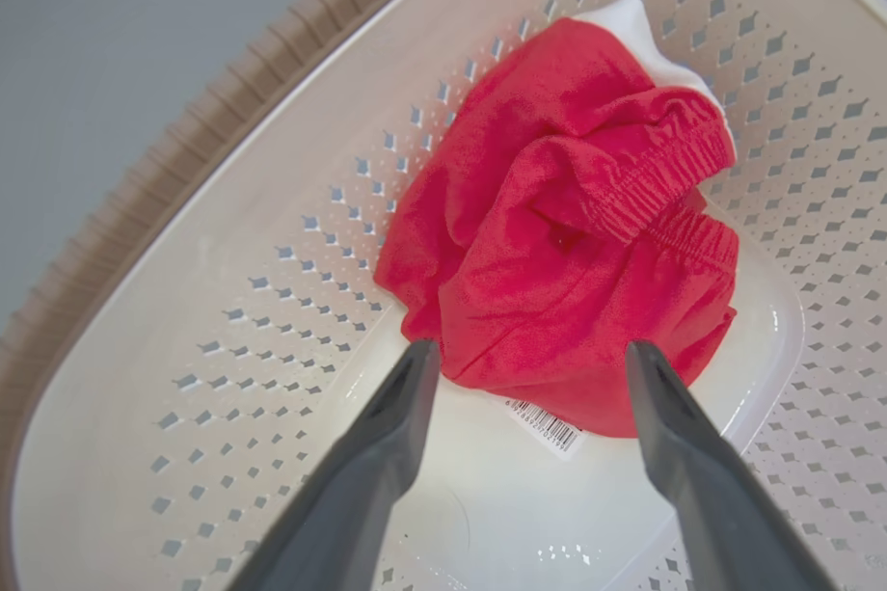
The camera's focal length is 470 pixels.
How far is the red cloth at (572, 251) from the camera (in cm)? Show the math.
Actual span: about 12.4 cm
Edges: (485, 388), (678, 87)
Apparent span = sqrt((678 - 485)^2 + (388 - 87)^2) = 358 px
Depth = focal length * actual span / apparent span = 470 * 12.4 / 358 = 16.3 cm
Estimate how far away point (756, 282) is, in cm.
24.0
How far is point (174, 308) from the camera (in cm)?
11.7
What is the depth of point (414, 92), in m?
0.143
